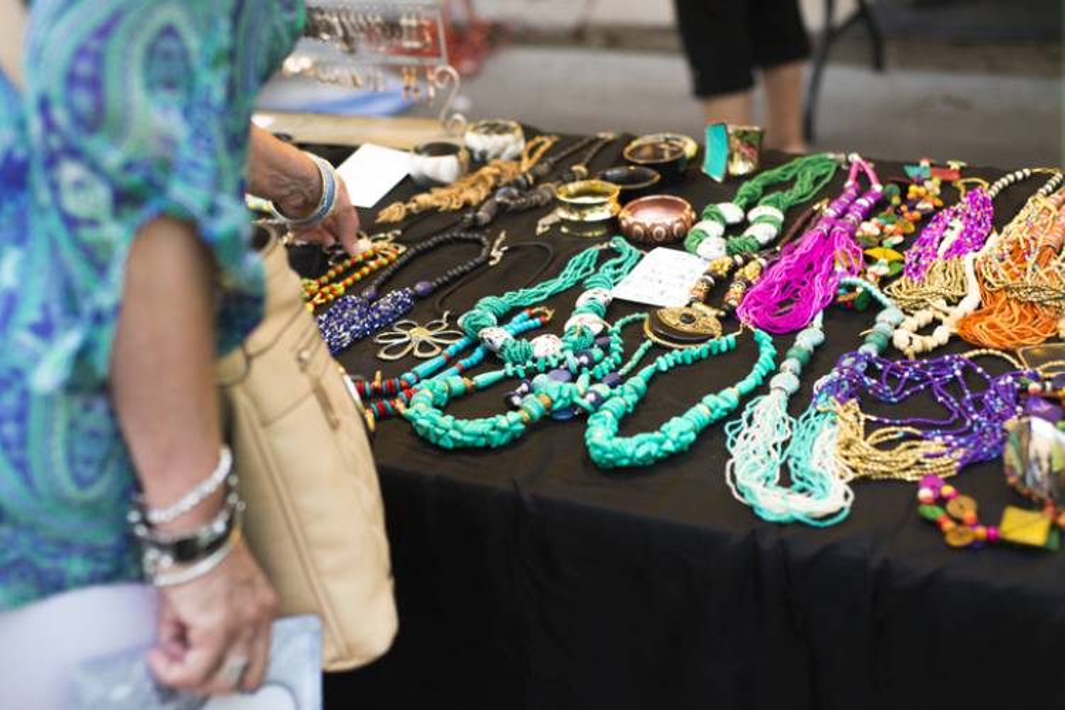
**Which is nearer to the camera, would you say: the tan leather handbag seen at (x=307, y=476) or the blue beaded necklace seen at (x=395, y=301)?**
tan leather handbag

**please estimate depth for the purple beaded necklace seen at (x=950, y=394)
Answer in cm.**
140.9

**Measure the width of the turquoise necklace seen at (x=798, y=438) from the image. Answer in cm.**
11.2

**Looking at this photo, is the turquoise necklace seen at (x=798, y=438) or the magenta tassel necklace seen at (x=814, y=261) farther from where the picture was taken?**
magenta tassel necklace

